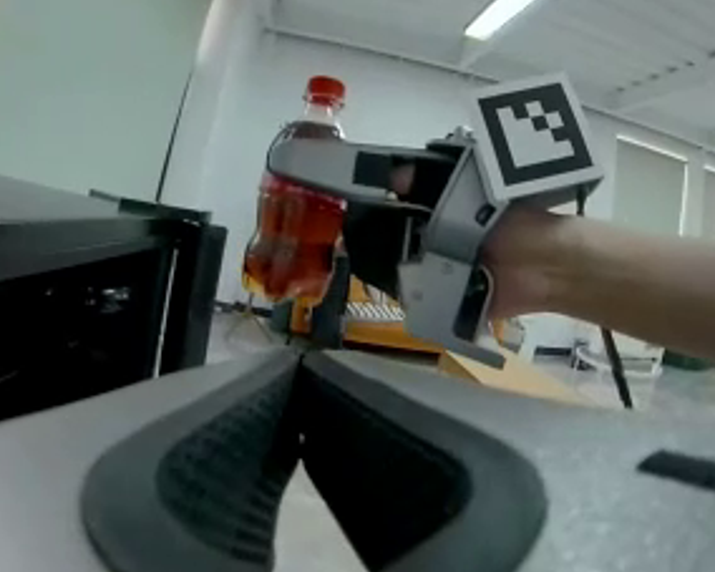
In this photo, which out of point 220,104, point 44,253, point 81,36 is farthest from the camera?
point 220,104

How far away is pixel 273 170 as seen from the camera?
0.218 metres

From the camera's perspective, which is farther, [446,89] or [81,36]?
[446,89]

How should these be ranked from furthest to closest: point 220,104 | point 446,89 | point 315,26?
point 446,89
point 315,26
point 220,104

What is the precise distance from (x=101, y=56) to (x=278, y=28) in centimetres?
258.1

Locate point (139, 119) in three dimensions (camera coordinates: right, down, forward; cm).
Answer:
(-112.7, -81.2, 162.4)

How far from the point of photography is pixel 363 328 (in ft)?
10.224

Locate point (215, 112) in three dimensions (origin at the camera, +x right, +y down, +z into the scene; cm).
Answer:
(-96.4, -115.1, 226.2)

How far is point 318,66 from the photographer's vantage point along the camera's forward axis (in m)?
3.271

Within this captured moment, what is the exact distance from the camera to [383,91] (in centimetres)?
343.5

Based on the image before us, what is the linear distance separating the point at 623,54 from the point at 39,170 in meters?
4.428

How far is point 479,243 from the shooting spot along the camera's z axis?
196mm

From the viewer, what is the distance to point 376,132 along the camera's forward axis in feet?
11.455

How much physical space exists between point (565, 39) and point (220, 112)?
10.198 feet

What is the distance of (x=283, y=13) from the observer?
3.017m

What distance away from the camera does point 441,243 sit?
20.6cm

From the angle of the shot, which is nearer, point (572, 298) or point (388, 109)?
point (572, 298)

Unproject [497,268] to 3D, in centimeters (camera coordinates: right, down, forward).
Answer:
(7.9, -0.8, 21.6)

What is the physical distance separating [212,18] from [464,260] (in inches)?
112.37

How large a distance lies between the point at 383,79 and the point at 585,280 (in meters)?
3.802

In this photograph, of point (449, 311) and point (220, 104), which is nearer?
point (449, 311)

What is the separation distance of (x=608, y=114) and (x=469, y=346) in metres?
5.169

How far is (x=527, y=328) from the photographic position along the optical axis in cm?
384.8
